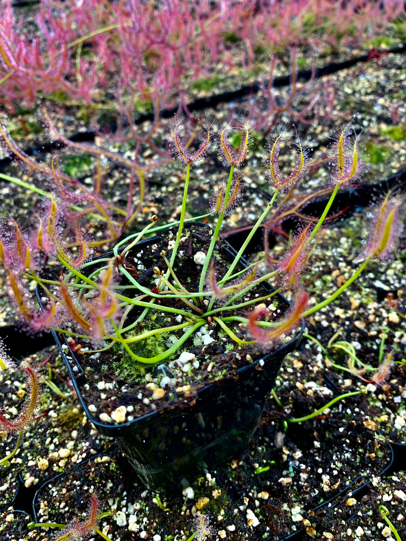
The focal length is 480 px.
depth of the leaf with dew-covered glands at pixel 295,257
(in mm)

I'd say 181 millimeters.

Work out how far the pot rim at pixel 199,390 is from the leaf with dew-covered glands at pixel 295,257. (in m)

About 0.061 meters apart.

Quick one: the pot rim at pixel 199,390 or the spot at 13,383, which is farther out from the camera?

The spot at 13,383 is further away.

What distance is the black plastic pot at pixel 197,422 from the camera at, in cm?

19.2 centimeters or so.

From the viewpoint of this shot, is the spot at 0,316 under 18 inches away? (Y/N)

Y

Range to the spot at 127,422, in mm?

Close to 167 millimeters.

